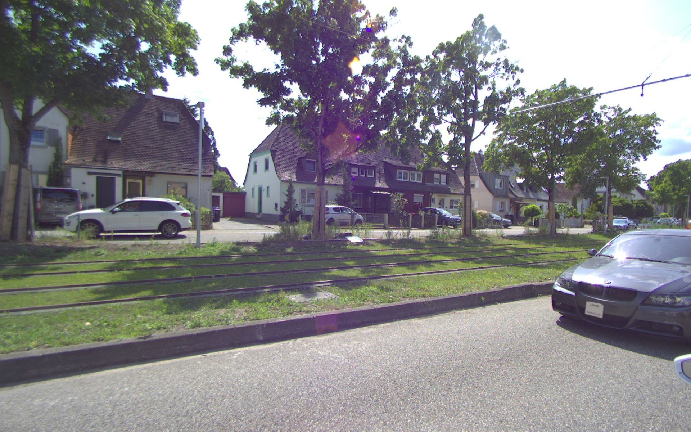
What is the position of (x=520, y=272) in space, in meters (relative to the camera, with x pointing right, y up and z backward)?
(4.34, -1.30, -8.92)

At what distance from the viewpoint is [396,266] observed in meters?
9.90

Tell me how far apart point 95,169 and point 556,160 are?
32.3 meters

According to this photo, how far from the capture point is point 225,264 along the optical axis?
9.31m

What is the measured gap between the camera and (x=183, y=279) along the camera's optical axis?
7384mm

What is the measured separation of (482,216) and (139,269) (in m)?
31.8

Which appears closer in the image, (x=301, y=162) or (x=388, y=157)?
(x=301, y=162)

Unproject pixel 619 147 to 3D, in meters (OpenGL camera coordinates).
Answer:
(23.50, 5.93, -30.65)

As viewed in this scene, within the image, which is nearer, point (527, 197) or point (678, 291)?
point (678, 291)

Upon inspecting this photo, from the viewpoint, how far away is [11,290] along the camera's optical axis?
597cm

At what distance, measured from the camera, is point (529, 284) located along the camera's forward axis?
7.22 m

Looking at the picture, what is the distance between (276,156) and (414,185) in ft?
49.4

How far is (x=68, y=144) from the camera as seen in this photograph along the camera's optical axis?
22646 mm

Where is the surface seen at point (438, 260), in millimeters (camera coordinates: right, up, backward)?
(2841, -1250, -11111)

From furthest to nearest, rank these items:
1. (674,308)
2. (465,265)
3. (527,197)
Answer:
1. (527,197)
2. (465,265)
3. (674,308)

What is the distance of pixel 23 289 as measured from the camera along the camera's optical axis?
605cm

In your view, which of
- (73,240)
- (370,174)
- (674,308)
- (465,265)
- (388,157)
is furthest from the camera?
(388,157)

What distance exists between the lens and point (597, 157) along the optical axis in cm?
3008

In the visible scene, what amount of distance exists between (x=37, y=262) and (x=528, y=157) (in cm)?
2843

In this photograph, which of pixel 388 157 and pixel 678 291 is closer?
pixel 678 291

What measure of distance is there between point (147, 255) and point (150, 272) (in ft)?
9.21

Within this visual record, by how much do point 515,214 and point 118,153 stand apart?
1843 inches

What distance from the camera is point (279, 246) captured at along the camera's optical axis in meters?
13.1
